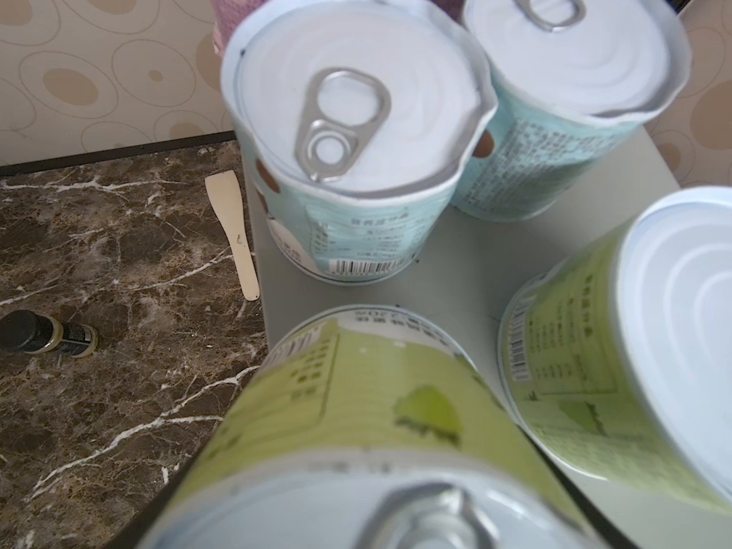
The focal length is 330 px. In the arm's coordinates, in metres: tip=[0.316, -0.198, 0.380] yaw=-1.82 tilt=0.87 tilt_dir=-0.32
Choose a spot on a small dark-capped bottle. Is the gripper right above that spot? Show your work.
Small dark-capped bottle: at (29, 331)
Where the gripper would land: (338, 416)
Offset right in the picture ≈ -0.330 m
Offset up in the picture ≈ 0.082 m
Picture right, in the arm's axes = (cos(yaw), sin(yaw)) = (cos(-1.82), sin(-1.82)) = (-0.247, -0.969)
Picture up, in the arm's axes = (-sin(yaw), cos(yaw)) = (0.969, -0.247)
Move = offset right * picture right + offset up * picture up = -0.330 * (-0.247, -0.969) + 0.082 * (0.969, -0.247) = (0.161, 0.300) m
New position = tip + move = (0.316, -0.198) + (0.161, 0.300) = (0.477, 0.102) m
Distance to move = sqrt(0.161^2 + 0.300^2) = 0.340 m
Lined up (within 0.02 m)? 0.340 >= 0.02, so no
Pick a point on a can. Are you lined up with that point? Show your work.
Can: at (668, 342)
Where the gripper would land: (338, 416)
Offset right in the picture ≈ 0.067 m
Offset up in the picture ≈ 0.022 m
Picture right, in the arm's axes = (cos(yaw), sin(yaw)) = (cos(-1.82), sin(-1.82)) = (-0.247, -0.969)
Picture up, in the arm's axes = (-sin(yaw), cos(yaw)) = (0.969, -0.247)
Move = offset right * picture right + offset up * picture up = 0.067 * (-0.247, -0.969) + 0.022 * (0.969, -0.247) = (0.005, -0.070) m
New position = tip + move = (0.316, -0.198) + (0.005, -0.070) = (0.321, -0.268) m
Distance to move = sqrt(0.005^2 + (-0.070)^2) = 0.070 m
Lined up (within 0.02 m)? 0.070 >= 0.02, so no
